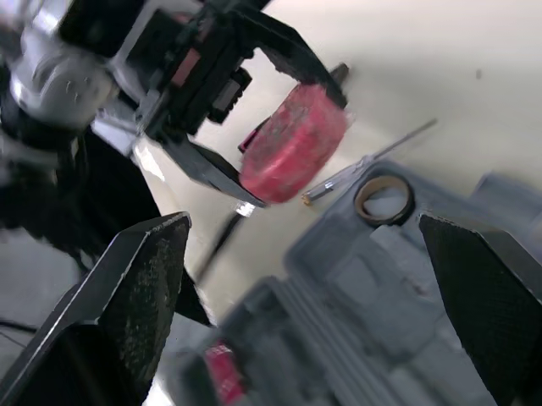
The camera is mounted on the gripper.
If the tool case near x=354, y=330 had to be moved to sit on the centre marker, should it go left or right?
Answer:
Left
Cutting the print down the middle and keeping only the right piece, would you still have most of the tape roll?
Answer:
Yes
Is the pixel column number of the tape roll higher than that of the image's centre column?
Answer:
Yes
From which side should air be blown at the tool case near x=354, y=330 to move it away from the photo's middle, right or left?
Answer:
Left
